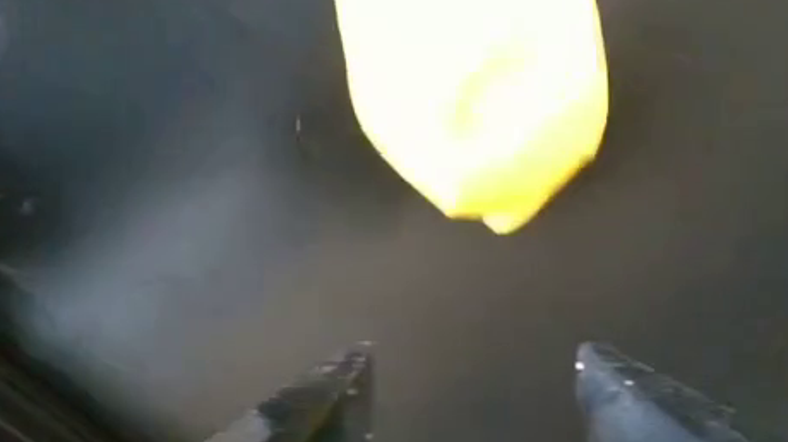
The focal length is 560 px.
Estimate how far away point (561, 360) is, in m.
0.170
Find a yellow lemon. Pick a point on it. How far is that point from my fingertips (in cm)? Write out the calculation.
Where the fingertips would meet: pixel (483, 372), depth ≈ 11.0 cm
Yellow lemon: pixel (471, 83), depth ≈ 9.2 cm
Ahead = object depth - fingertip depth = 9.2 - 11.0 = -1.8 cm
Right of the fingertips ≈ -0.3 cm
Down from the fingertips ≈ -5.1 cm
Straight-line distance = √(ahead² + right² + down²) = √((-1.8)² + (-0.3)² + (-5.1)²) = 5.4 cm
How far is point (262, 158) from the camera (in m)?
0.140
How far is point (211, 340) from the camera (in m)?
0.162
